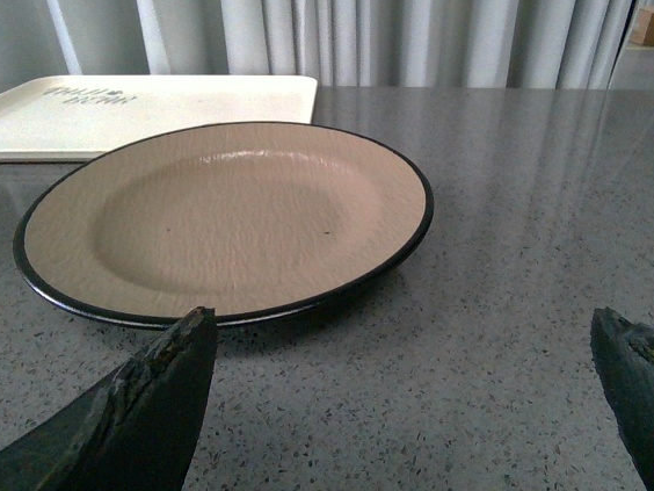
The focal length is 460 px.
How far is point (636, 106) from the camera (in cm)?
61.3
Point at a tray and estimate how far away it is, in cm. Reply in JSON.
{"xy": [137, 113], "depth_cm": 54.1}
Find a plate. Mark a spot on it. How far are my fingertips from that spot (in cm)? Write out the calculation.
Where the fingertips would meet: at (392, 321), depth: about 10.0 cm
Plate: at (218, 214), depth: about 29.6 cm
Forward = object depth - fingertip depth = 29.6 - 10.0 = 19.6 cm
Right of the fingertips: about -9.6 cm
Down from the fingertips: about -2.5 cm
Total distance = sqrt(forward^2 + right^2 + down^2) = sqrt(19.6^2 + (-9.6)^2 + (-2.5)^2) = 22.0 cm
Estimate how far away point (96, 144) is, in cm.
45.6
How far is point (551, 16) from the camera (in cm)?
62.4
